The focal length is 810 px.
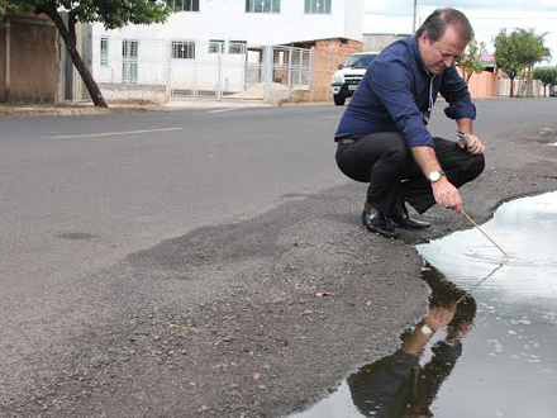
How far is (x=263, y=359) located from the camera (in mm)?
3158

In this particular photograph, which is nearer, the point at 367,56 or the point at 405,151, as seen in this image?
the point at 405,151

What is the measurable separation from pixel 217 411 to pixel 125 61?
102 feet

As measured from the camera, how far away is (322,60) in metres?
40.4

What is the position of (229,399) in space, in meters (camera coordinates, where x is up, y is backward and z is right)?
(-0.65, -2.77, -0.17)

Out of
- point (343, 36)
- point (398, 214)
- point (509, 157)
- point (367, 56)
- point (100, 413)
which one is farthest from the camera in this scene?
point (343, 36)

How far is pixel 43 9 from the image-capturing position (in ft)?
67.7

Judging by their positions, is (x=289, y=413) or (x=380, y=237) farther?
(x=380, y=237)

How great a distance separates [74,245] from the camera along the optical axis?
4906mm

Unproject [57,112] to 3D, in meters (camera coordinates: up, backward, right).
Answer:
(2.37, -19.89, -5.41)

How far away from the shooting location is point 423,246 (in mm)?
5349

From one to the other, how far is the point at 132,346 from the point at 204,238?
6.54ft

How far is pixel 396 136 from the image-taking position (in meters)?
5.24

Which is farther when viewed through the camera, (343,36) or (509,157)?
(343,36)

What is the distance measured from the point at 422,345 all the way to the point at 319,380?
0.66 metres

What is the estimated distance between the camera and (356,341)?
3454 millimetres

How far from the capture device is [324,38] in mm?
46086

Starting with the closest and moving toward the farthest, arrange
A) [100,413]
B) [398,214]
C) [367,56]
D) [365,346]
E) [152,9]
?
[100,413] → [365,346] → [398,214] → [152,9] → [367,56]

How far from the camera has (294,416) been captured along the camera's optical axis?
2722mm

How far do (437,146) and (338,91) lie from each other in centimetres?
2466

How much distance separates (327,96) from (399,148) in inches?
1427

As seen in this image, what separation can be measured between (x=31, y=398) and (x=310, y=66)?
1442 inches

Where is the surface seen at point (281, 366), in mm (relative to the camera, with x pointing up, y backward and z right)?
(-604, -3105, 12)
